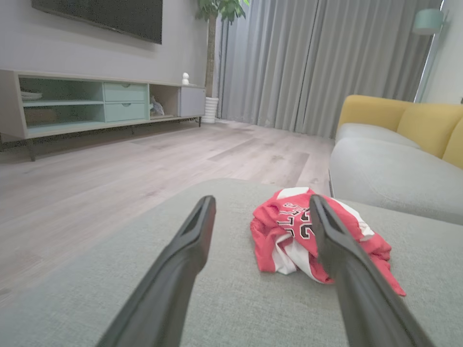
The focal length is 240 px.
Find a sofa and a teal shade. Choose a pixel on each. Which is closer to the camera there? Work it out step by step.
Sofa: pixel (409, 179), depth: about 76.1 cm
Teal shade: pixel (426, 21), depth: about 250.4 cm
Compare the depths: 76.1 < 250.4
Closer to the camera: sofa
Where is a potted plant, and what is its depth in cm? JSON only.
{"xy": [211, 58], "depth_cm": 311.0}
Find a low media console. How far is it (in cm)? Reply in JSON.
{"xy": [72, 103], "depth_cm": 150.6}
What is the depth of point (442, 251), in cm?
33.4
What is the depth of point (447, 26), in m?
2.557
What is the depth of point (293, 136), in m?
3.397
